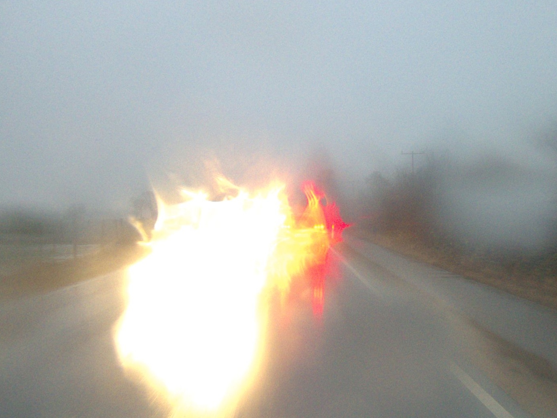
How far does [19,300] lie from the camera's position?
46.5 feet

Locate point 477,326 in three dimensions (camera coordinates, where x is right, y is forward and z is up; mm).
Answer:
(3099, 10010, -1742)

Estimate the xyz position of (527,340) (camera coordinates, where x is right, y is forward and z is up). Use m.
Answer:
(3.40, 8.75, -1.72)

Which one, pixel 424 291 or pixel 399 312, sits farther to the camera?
pixel 424 291

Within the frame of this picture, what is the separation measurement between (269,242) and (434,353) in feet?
45.1

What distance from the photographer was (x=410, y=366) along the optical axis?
21.9 ft

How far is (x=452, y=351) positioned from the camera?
800 centimetres

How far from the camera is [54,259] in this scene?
25574mm

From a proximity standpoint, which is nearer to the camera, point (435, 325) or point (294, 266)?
point (435, 325)

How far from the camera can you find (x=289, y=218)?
69.3 ft

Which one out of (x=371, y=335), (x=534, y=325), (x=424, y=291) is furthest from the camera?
(x=424, y=291)

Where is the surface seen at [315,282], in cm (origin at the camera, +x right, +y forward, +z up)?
(120, 2083, -224)

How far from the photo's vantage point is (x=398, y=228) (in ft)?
141

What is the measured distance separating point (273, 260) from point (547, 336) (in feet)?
41.6

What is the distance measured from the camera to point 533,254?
58.9 feet

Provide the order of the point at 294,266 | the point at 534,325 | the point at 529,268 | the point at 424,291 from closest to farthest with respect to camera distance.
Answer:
1. the point at 534,325
2. the point at 424,291
3. the point at 529,268
4. the point at 294,266

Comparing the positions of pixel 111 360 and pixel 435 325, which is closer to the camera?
pixel 111 360

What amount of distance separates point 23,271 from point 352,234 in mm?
11157

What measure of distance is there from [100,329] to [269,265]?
12043 millimetres

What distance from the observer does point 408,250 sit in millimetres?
32960

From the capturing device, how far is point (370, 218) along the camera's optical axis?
5544 cm

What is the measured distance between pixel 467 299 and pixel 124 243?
25927 mm

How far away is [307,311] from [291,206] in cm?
327
